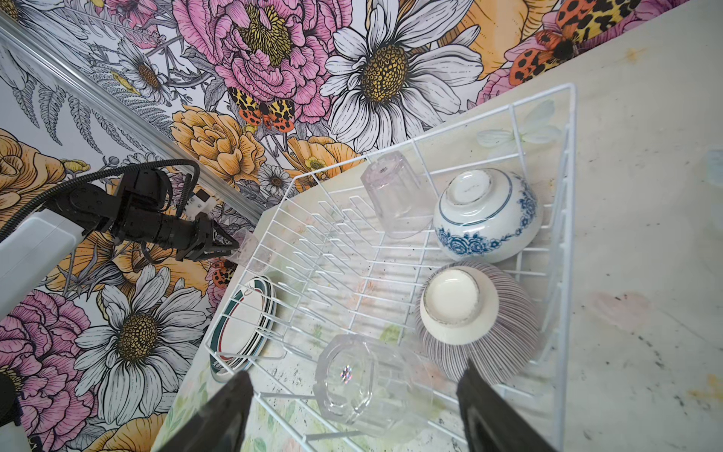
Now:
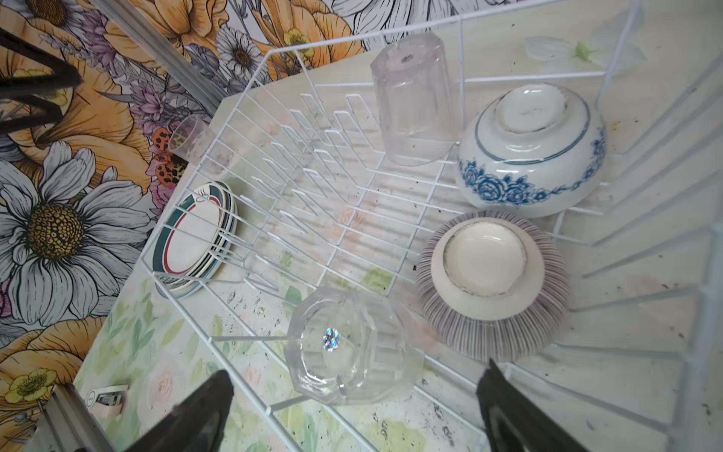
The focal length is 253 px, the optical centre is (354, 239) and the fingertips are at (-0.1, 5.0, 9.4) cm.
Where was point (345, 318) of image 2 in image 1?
[354, 355]
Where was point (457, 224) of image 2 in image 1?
[435, 275]
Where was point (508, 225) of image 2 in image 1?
[465, 269]
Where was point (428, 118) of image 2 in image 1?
[407, 203]
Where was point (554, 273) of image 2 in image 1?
[511, 300]
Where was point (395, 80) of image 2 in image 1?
[377, 184]
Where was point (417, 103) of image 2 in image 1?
[397, 195]
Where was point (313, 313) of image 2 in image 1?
[333, 357]
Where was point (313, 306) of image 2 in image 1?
[332, 351]
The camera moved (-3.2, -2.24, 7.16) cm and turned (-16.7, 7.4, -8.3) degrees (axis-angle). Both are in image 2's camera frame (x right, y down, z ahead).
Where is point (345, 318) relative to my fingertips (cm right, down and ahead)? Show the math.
In image 1: (354, 355)
Lens distortion: small, but non-square pixels can throw off triangulation
Depth by eye: about 16.2 cm
Right of the camera: about -0.6 cm
Down from the camera: about 4.7 cm
Offset = (right, down, depth) - fingertips = (-0.6, 4.7, 16.2) - (-0.1, 5.0, 9.4) = (-0.5, -0.3, 6.8) cm
Between the fingers? no
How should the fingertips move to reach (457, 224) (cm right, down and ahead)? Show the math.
In image 1: (435, 275)
Lens distortion: small
Corrected for the turn = (435, 275) rotated by (16.7, -7.4, 8.3) degrees = (399, 210)
Parallax in x = 399 - 457 = -58 px
Pixels from centre = 399 - 354 = 45 px
Depth = (focal length * move right - pixels from centre * move ahead) / parallax = (253 * (-3.2) - 45 * 7.16) / (-58) = (-809.6 - 322.2) / (-58) = -1131.8 / (-58) = 19.5 cm
Right of the camera = (x - centre x) * depth / focal length = (457 - 354) * 19.5 / 253 = 7.9 cm
Down from the camera = (y - centre y) * depth / focal length = (224 - 239) * 19.5 / 253 = -1.2 cm
Offset = (right, down, depth) - fingertips = (7.9, -1.2, 19.5) - (-0.1, 5.0, 9.4) = (8.0, -6.2, 10.1) cm
Between the fingers? no
